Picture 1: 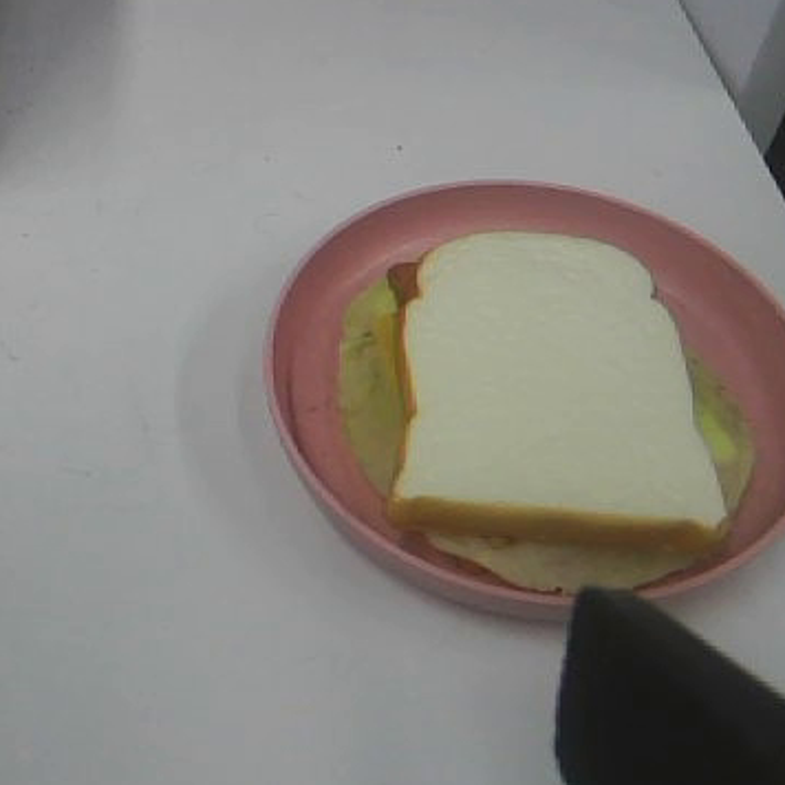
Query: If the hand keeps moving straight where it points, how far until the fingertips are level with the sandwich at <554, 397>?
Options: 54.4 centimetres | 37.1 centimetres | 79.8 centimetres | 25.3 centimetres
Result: 25.3 centimetres
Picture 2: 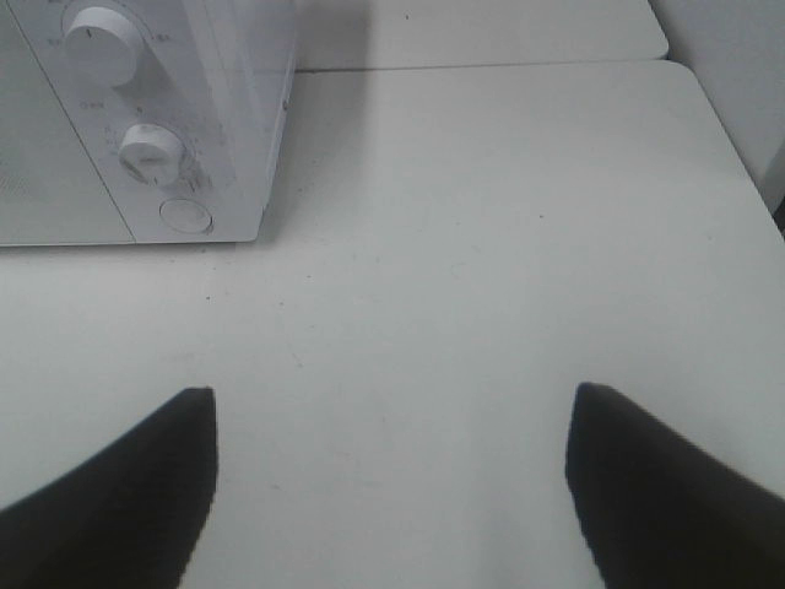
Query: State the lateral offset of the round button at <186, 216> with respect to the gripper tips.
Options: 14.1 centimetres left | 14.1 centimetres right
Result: 14.1 centimetres left
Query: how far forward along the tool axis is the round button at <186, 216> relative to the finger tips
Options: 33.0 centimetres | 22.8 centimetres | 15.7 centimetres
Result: 33.0 centimetres
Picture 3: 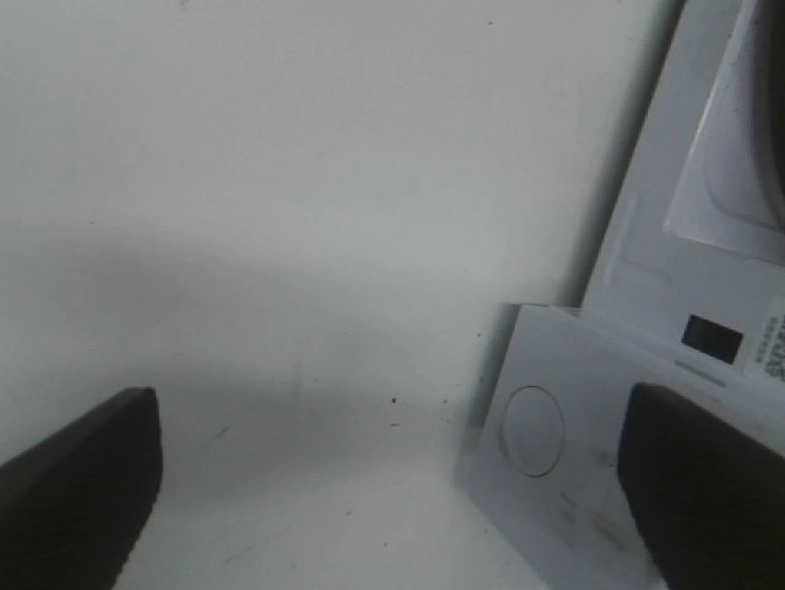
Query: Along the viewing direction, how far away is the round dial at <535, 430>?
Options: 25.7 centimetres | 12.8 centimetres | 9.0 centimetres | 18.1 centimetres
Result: 25.7 centimetres
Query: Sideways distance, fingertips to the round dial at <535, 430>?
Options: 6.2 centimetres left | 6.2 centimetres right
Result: 6.2 centimetres right
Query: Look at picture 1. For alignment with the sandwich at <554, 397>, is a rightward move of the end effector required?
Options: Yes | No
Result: Yes
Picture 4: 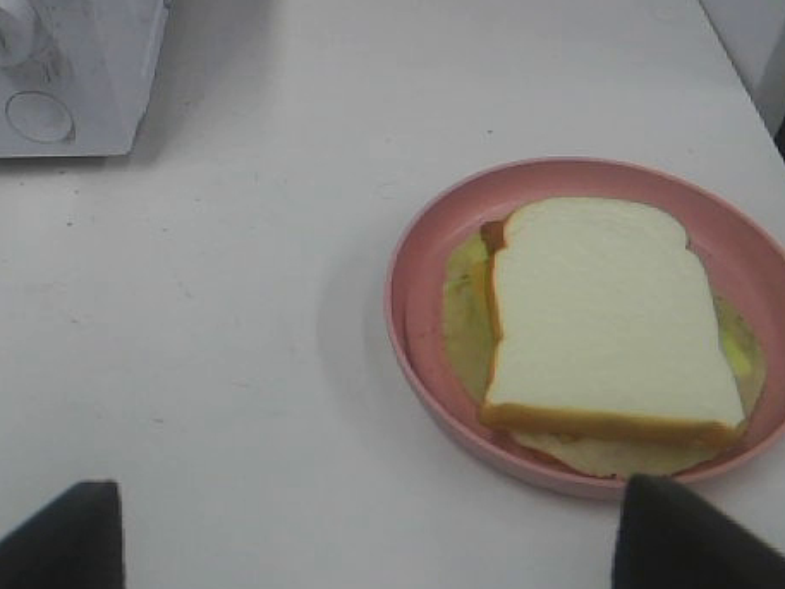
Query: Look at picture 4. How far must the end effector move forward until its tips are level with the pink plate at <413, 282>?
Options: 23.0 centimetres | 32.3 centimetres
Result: 32.3 centimetres
